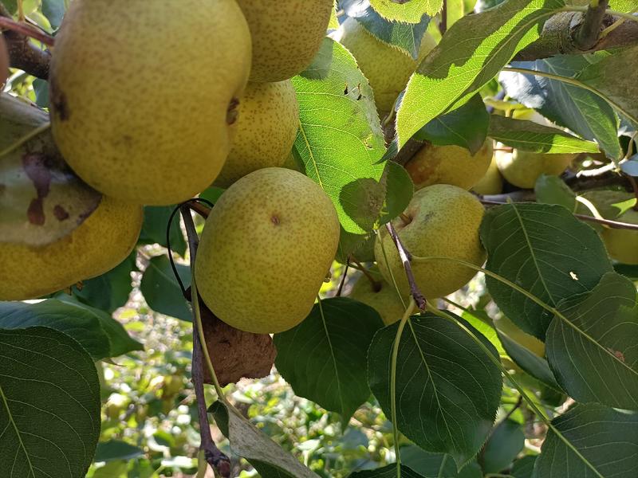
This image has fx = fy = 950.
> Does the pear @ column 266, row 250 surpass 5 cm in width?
yep
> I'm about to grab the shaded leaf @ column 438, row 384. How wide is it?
I'd estimate 6.3 cm.
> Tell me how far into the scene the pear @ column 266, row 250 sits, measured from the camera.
Roughly 38.5 cm from the viewpoint.
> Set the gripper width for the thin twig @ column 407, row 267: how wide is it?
Around 0.4 cm across.
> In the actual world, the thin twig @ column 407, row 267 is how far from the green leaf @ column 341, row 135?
Around 8.5 cm.
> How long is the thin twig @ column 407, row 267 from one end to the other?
4.8 cm, roughly.
